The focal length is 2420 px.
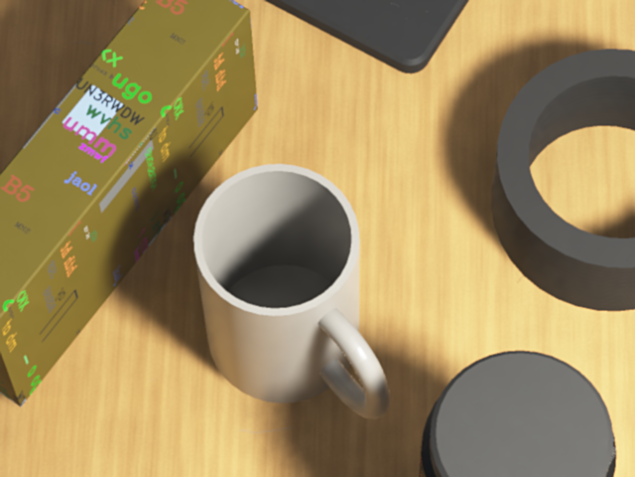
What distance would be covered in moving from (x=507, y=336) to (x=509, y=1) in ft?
0.539

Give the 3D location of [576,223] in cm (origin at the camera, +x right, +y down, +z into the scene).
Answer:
(11.4, -0.7, 106.3)

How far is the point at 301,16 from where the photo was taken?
3.609 ft

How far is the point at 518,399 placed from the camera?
90.4 centimetres

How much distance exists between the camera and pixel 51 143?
97.9 cm

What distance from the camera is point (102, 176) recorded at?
3.192 ft

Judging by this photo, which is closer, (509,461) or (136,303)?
(509,461)

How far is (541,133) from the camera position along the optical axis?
105.6 cm

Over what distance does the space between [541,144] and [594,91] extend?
0.036 m

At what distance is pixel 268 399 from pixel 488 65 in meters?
0.188

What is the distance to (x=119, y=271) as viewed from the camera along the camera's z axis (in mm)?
1044

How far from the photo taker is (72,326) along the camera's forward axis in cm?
103.1

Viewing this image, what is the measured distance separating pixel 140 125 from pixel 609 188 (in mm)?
220

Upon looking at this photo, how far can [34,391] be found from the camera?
1034 millimetres

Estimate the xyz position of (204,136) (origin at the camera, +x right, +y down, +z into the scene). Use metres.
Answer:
(-0.048, -0.044, 1.043)

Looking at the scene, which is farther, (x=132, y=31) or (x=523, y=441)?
(x=132, y=31)

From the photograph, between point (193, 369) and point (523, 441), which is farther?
point (193, 369)

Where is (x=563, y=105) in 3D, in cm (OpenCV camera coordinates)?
(10.6, -5.7, 104.9)

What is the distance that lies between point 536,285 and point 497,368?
146 mm

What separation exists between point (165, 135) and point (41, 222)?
68mm

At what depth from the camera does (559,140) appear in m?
1.079
